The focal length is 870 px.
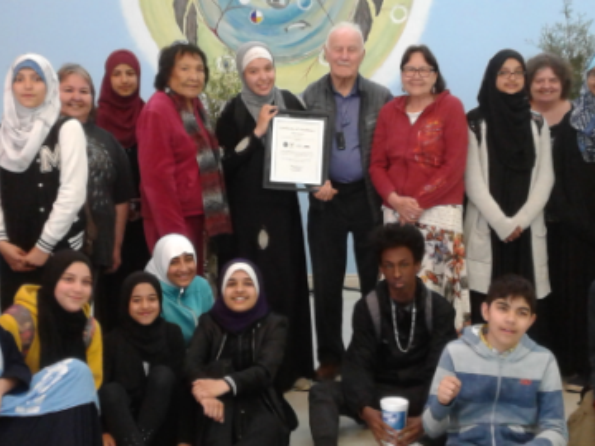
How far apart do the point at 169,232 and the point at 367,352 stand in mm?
1039

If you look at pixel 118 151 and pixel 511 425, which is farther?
pixel 118 151

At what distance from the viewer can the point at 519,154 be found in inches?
155

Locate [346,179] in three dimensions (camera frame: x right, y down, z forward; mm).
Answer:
(229, -206, 4057)

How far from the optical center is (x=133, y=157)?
13.7 feet

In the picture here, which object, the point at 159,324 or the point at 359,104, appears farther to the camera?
the point at 359,104

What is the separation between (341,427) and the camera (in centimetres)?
364

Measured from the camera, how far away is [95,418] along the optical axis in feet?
9.76

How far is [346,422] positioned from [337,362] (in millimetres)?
530

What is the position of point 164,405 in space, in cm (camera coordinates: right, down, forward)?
(-48, 66, 315)

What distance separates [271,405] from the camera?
3.33m

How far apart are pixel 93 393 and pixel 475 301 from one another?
1914 mm

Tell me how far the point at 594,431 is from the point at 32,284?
7.13 feet

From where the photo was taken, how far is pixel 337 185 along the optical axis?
409 centimetres

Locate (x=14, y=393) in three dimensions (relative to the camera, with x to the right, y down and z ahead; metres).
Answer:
(-0.93, 0.56, 2.86)

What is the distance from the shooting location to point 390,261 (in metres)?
3.53

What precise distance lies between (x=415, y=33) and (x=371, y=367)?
394 cm

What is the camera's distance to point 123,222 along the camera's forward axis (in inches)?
154

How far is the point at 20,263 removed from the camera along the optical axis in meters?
3.50

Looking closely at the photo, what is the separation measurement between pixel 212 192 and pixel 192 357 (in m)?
0.88
